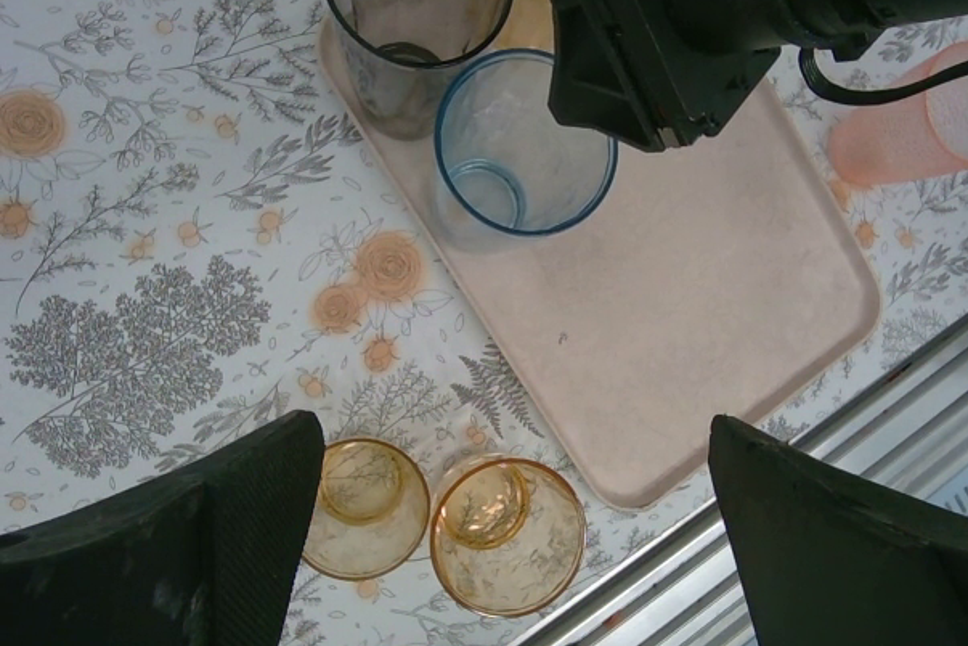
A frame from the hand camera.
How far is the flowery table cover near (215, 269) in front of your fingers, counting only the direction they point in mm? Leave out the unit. 197
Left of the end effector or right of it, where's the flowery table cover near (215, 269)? left
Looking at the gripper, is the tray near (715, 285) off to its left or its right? right
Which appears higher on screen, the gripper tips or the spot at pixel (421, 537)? the gripper tips
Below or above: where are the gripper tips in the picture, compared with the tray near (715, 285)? below
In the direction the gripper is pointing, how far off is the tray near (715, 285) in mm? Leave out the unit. 242
